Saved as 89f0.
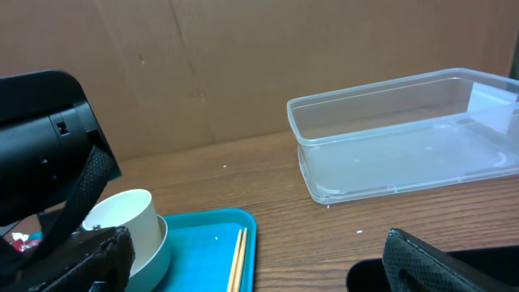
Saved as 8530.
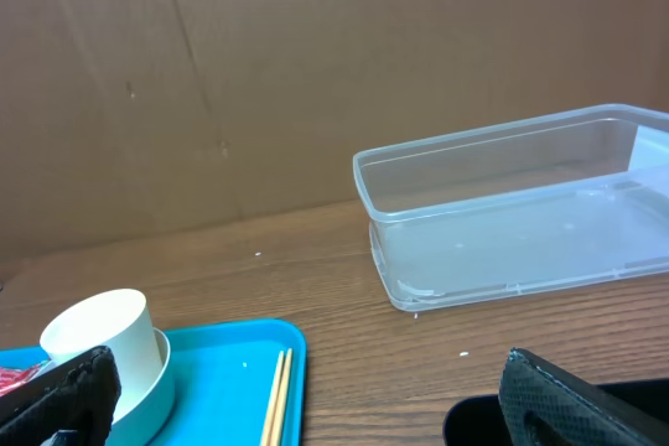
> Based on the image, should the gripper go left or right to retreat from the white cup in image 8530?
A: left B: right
B
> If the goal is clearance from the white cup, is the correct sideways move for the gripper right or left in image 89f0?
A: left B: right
B
